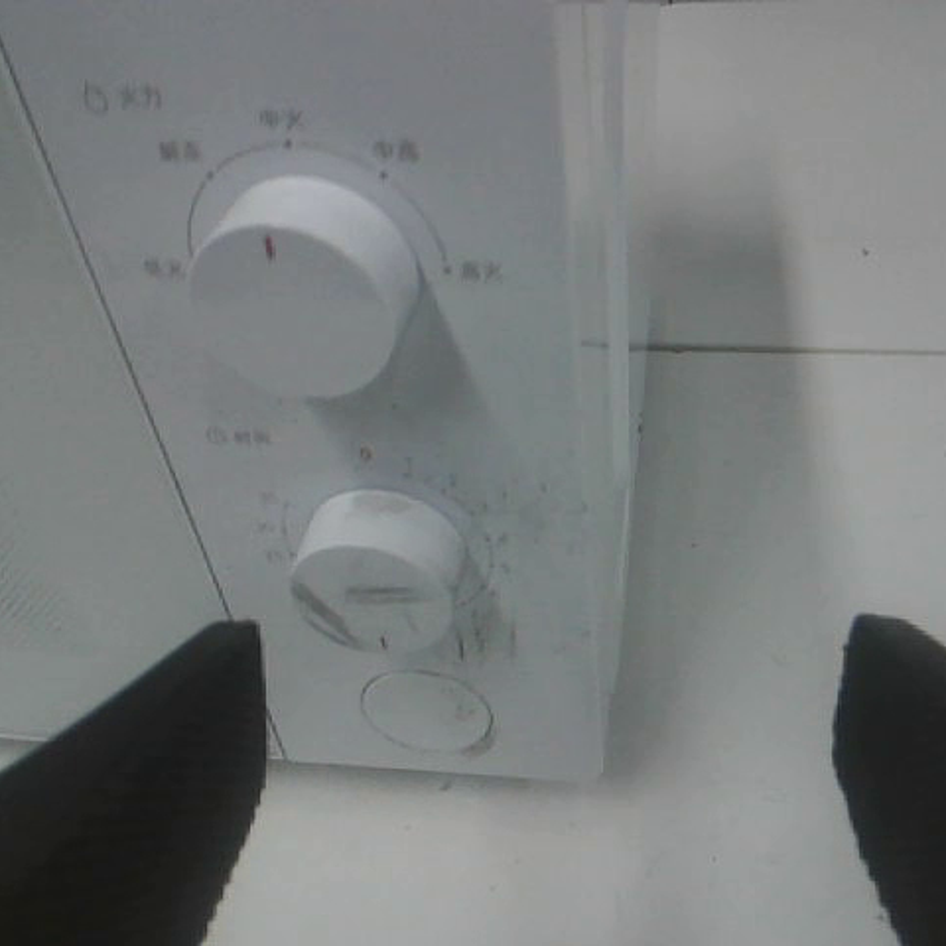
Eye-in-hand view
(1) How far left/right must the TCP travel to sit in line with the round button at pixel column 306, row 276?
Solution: 0.040 m left.
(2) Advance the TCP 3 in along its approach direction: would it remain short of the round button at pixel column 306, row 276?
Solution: No.
